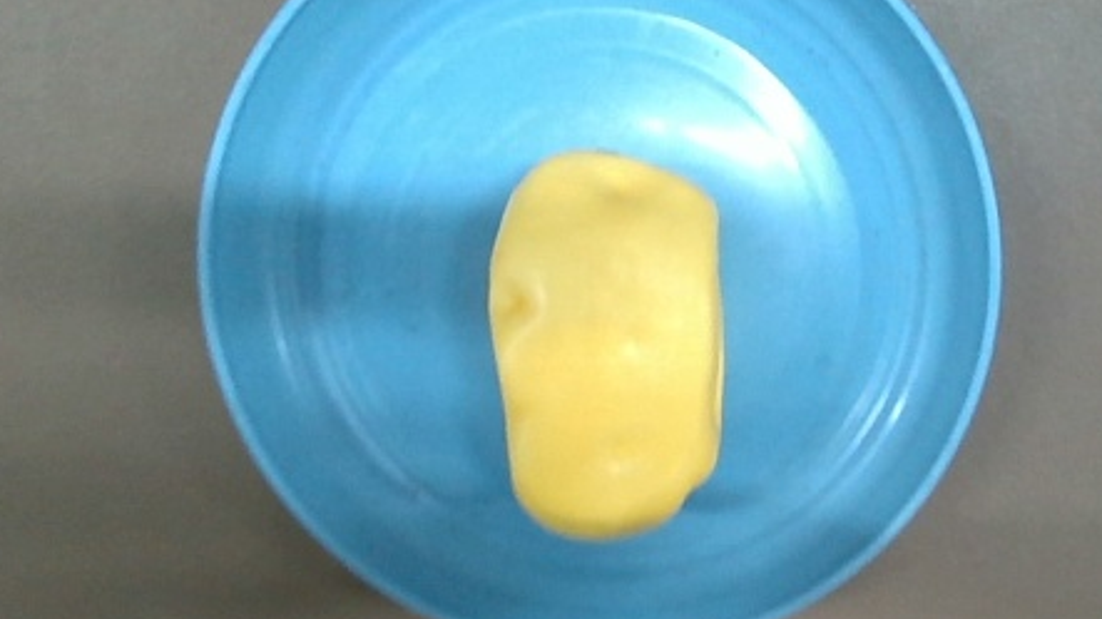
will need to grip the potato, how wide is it About 5.1 cm.
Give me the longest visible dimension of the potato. 8.8 cm, roughly.
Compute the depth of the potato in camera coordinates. I'd estimate 20.9 cm.
